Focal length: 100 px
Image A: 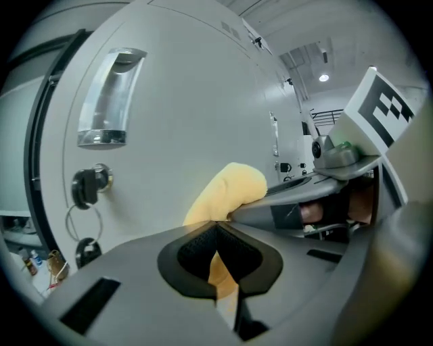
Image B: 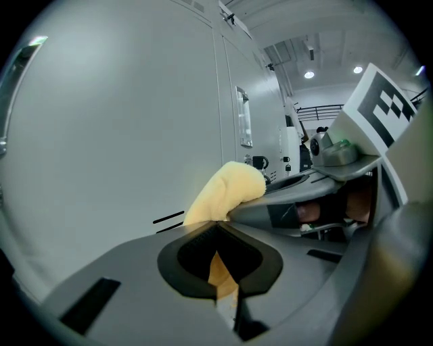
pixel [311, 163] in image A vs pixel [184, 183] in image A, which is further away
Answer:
Pixel [311, 163] in image A.
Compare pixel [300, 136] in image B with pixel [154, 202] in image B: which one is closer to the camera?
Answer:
Pixel [154, 202] in image B.
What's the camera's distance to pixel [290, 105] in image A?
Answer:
36.0 cm.
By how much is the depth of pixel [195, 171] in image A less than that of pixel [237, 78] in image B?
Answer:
4.4 cm.
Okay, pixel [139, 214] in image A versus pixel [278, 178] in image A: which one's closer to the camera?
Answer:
Pixel [139, 214] in image A.
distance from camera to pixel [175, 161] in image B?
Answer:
8.6 cm.
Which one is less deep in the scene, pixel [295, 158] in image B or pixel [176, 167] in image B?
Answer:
Pixel [176, 167] in image B.
